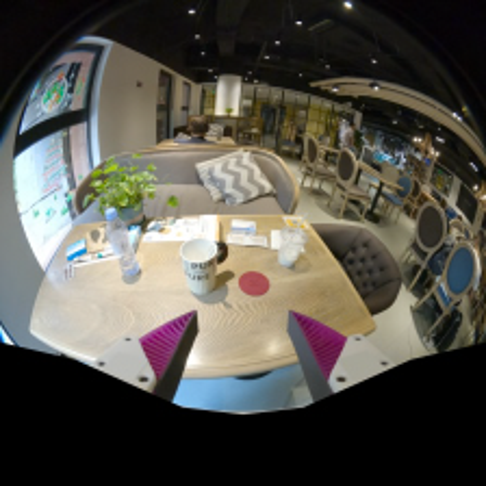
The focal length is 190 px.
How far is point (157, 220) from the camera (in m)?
0.738
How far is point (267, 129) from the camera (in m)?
5.270
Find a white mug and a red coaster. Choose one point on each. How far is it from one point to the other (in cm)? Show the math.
White mug: pixel (200, 270), depth ≈ 41.5 cm
Red coaster: pixel (254, 283), depth ≈ 53.5 cm
Gap in the image plane ≈ 13.9 cm
Depth gap = 53.5 − 41.5 = 12.0 cm
Straight-line distance = √(gap in the image plane² + depth gap²) = √(13.9² + 12.0²) = 18.4 cm
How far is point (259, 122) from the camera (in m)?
4.833
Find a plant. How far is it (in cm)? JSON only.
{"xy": [122, 196], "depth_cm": 54.0}
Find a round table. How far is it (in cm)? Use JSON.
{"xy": [131, 322], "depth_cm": 37.9}
